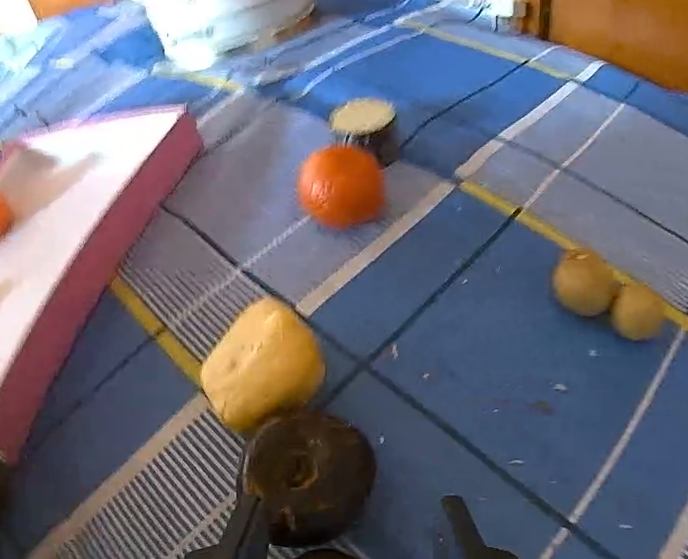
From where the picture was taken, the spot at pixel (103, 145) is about 31.0 cm away.
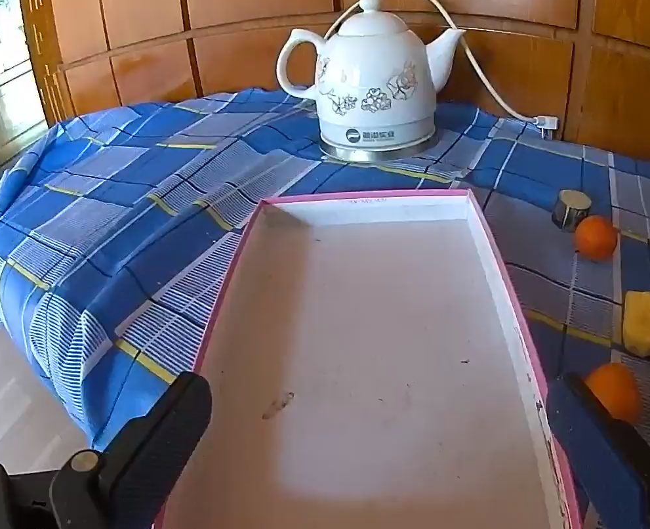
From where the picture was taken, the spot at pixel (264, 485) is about 18.5 cm away.
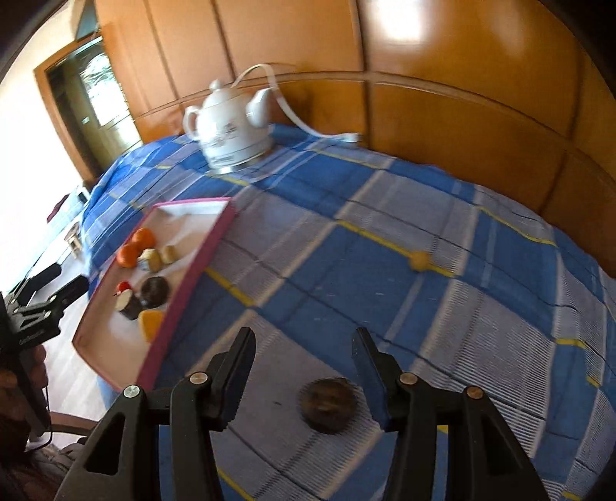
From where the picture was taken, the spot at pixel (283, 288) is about 26.0 cm away.
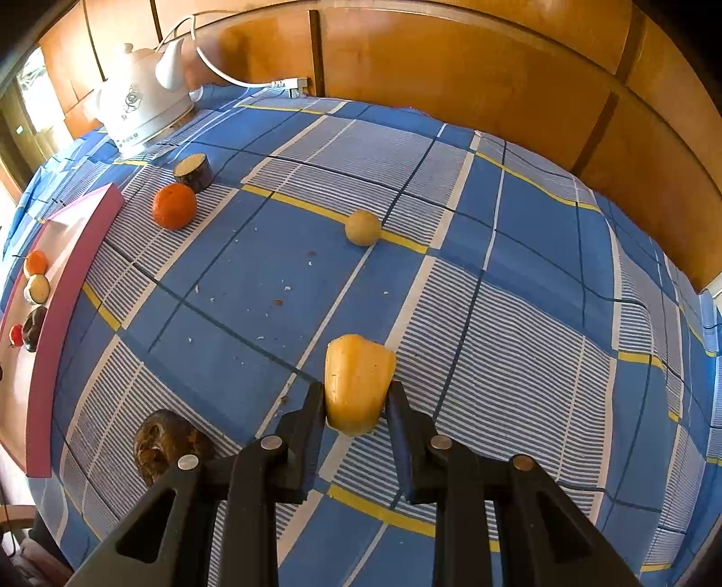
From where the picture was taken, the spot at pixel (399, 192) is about 20.4 cm away.
